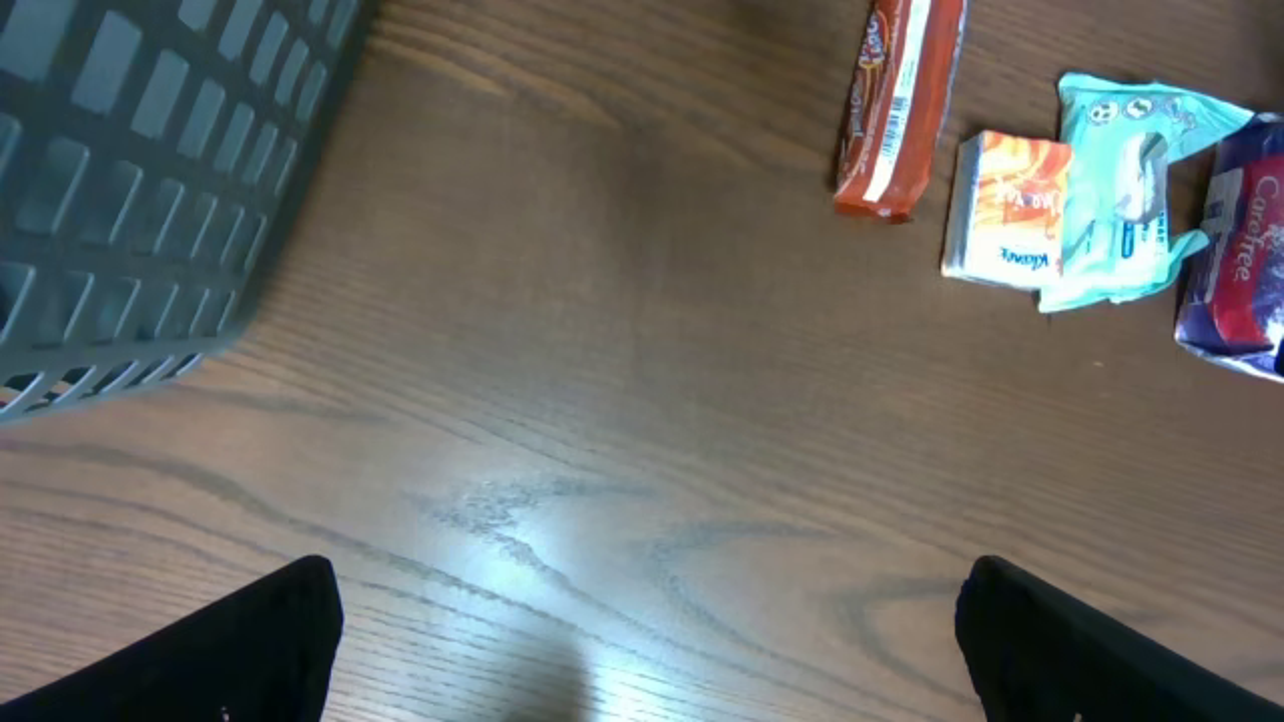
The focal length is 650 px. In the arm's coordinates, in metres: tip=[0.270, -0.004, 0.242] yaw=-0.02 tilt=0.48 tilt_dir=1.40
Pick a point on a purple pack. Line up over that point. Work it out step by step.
Purple pack: pixel (1232, 311)
Where the gripper would land: (610, 433)
Error right in the picture ≈ 0.311 m
Error up in the picture ≈ 0.065 m
Picture right, in the arm's axes = (cos(yaw), sin(yaw)) = (cos(-0.02), sin(-0.02)) = (1.000, -0.020)
Picture up, in the arm's axes = (-sin(yaw), cos(yaw)) = (0.020, 1.000)
Move = error right × picture right + error up × picture up = 0.311 × (1.000, -0.020) + 0.065 × (0.020, 1.000) = (0.312, 0.059) m
New position = tip + move = (0.270, -0.004) + (0.312, 0.059) = (0.582, 0.055) m
Length of the move = √(0.312² + 0.059²) = 0.318 m
Lined up before moving (within 0.02 m)? 0.318 ≥ 0.02, so no
